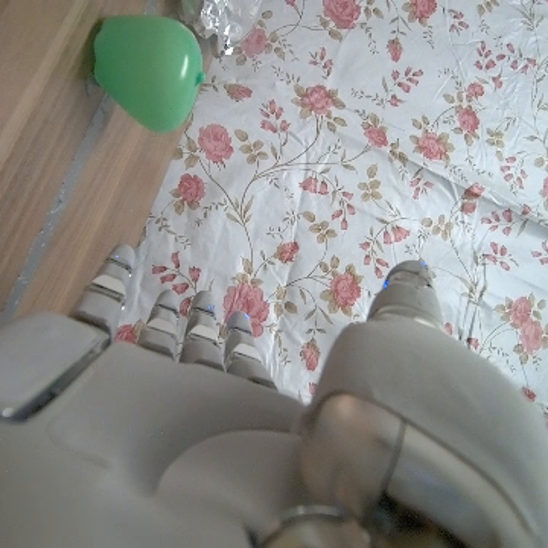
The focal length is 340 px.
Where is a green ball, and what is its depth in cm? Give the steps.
Pixel: (148, 67)
Edges: (93, 73), (203, 73)
Size in pixels = 203 − 93 = 110 px
Real size ≈ 7.7 cm
Depth = focal length × real size ÷ size in pixels = 340 × 7.7 ÷ 110 = 23.8 cm
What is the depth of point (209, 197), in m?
0.581
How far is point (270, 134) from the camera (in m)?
0.613
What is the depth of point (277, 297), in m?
0.579
